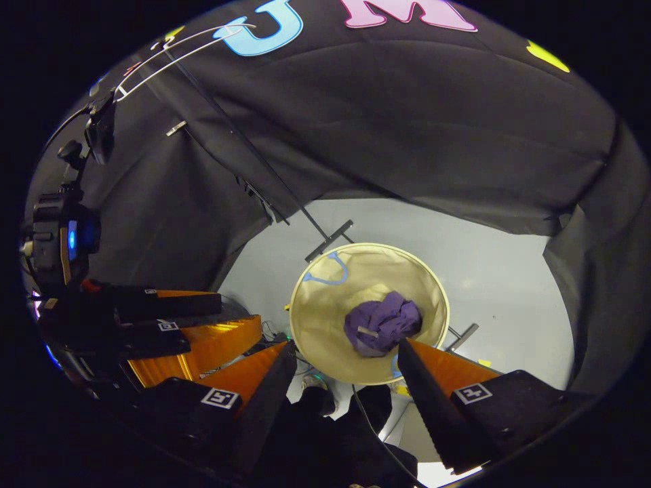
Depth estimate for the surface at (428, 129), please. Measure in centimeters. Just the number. 55.9
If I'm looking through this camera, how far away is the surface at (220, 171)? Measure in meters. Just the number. 1.089
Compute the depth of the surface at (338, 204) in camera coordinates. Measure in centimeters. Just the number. 129.6
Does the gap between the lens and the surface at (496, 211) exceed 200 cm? No.
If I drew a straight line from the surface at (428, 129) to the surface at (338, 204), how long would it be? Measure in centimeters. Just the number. 79.5
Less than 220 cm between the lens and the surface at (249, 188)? Yes.
